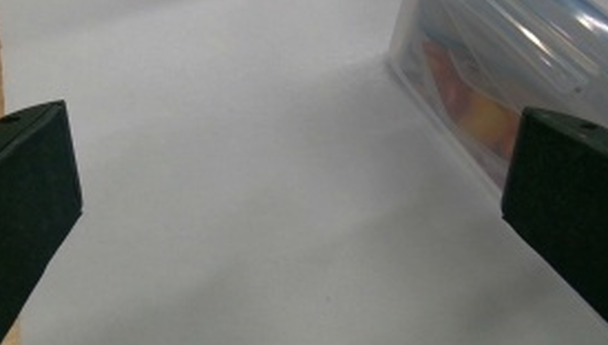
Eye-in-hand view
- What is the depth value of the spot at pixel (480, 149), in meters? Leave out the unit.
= 0.158
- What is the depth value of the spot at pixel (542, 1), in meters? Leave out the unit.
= 0.111
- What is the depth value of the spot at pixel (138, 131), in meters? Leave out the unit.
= 0.158
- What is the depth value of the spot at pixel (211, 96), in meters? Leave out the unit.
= 0.168
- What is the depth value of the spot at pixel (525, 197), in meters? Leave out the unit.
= 0.095
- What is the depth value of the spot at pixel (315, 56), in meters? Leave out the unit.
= 0.180
